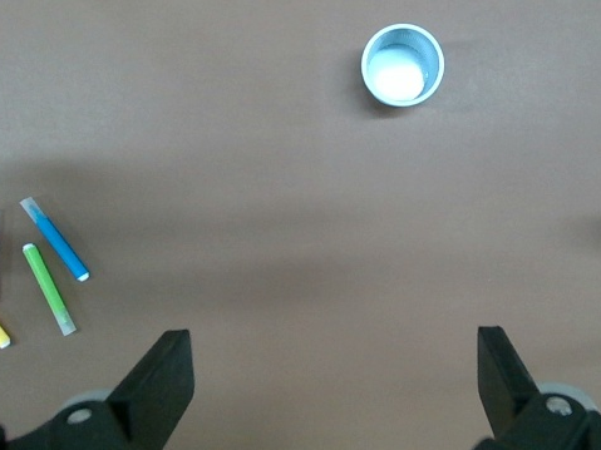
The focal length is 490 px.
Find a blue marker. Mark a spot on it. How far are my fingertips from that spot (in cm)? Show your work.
Where the fingertips would meet: at (334, 337), depth ~ 16.4 cm
Blue marker: at (44, 225), depth ~ 63.7 cm
Forward = object depth - fingertip depth = 63.7 - 16.4 = 47.3 cm
Right of the fingertips ~ -41.6 cm
Down from the fingertips ~ 2.5 cm
Straight-line distance = sqrt(forward**2 + right**2 + down**2) = sqrt(47.3**2 + (-41.6)**2 + 2.5**2) = 63.0 cm
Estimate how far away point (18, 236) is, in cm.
64.9
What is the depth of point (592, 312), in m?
0.632
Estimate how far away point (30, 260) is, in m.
0.638
